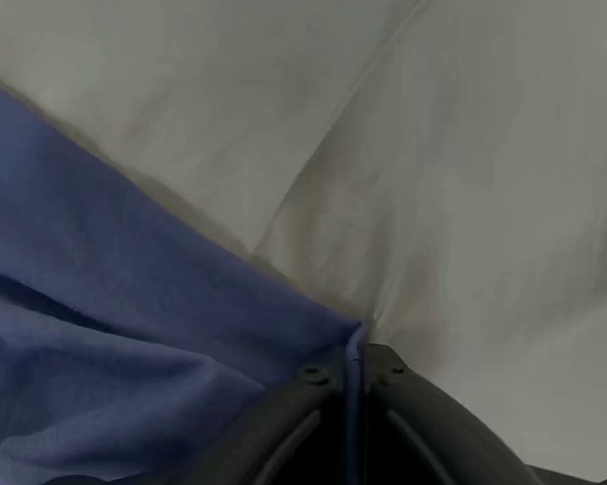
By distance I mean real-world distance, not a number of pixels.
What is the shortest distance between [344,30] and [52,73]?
0.363ft

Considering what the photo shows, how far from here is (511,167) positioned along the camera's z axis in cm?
11.4

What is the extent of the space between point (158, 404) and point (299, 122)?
0.091 m

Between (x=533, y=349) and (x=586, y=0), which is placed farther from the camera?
(x=586, y=0)

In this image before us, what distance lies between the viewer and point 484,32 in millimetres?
128

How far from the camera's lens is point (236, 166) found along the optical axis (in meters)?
0.111

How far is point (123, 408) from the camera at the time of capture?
0.319 feet

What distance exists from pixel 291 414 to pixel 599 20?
218 mm

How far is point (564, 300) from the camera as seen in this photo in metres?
0.104

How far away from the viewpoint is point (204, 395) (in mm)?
98

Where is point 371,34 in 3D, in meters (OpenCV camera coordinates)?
(0.023, -0.074, 0.125)

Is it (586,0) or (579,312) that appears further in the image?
(586,0)

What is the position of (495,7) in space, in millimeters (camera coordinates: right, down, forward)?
(81, -99, 132)

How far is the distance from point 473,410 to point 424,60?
115 millimetres

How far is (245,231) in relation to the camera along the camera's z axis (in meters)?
0.107

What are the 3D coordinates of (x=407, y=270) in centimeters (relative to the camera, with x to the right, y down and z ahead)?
(2.8, 0.8, 10.5)

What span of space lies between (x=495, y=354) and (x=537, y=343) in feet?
0.049

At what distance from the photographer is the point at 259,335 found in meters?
0.104

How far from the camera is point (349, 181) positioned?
111 mm

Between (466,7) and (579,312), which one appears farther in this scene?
(466,7)

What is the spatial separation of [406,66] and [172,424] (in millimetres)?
133
